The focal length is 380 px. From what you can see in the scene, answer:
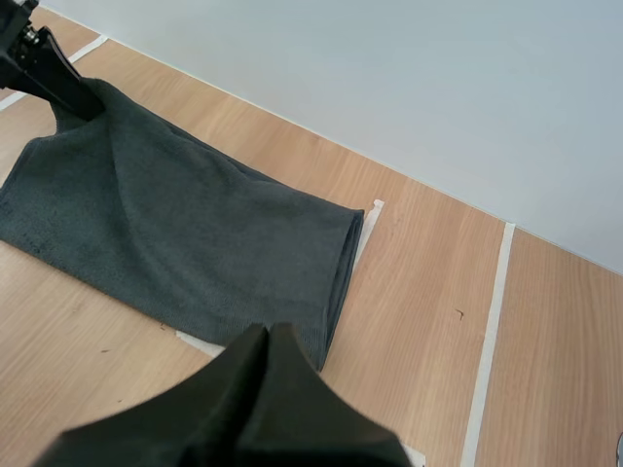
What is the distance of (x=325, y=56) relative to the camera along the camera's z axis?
0.409 meters

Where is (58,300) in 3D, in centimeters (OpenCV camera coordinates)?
(-23.4, 5.8, 34.0)

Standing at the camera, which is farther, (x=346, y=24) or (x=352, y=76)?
(x=352, y=76)

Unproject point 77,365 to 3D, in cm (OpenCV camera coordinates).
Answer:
(-20.2, 10.9, 31.6)

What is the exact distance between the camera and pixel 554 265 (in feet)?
1.502

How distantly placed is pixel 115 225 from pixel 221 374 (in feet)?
1.108

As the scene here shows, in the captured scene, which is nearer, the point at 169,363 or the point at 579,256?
the point at 169,363

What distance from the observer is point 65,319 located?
13.12 inches

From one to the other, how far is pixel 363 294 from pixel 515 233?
0.225m

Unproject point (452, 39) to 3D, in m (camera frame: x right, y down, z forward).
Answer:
(0.124, -0.180, 0.340)

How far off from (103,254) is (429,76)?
1.183 ft

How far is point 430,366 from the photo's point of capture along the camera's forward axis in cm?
37.0

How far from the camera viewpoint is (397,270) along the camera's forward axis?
1.373ft

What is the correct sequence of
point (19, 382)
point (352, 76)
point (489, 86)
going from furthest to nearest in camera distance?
point (352, 76) → point (489, 86) → point (19, 382)

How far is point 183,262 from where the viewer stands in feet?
1.194

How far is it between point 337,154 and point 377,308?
21.1 cm

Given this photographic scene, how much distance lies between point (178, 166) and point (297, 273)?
171mm

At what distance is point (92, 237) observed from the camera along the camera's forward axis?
356 millimetres

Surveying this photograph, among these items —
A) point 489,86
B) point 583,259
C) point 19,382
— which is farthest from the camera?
point 583,259

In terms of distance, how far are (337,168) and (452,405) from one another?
0.964 feet

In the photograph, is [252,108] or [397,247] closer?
[397,247]

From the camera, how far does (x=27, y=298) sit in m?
0.337

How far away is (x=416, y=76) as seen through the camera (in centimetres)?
38.3
